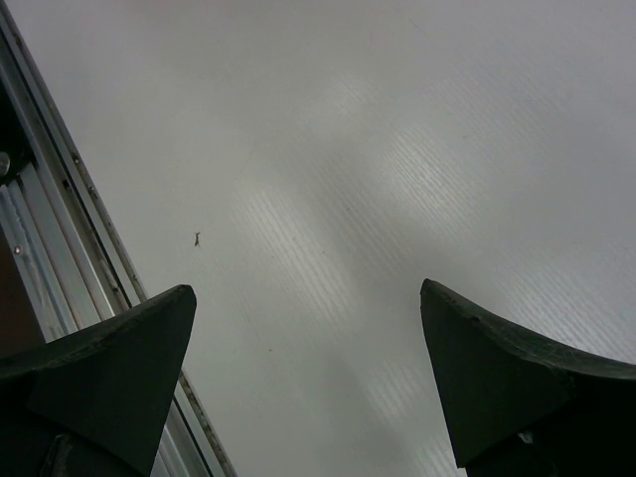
Looking through the camera, the point at [405, 161] is about 279 millimetres away.
The point at [257, 164] is more remote from the camera than the point at [178, 336] by 193 millimetres.
For the point at [139, 420] versus the point at [318, 130], the deeper object is the point at [318, 130].
The point at [216, 97] has a depth from the camera of 349 millimetres.
From where the picture was taken, the point at [473, 286] is about 252 millimetres away.
Measured point to point, the point at [139, 420] and the point at [318, 130] are 249 millimetres apart.
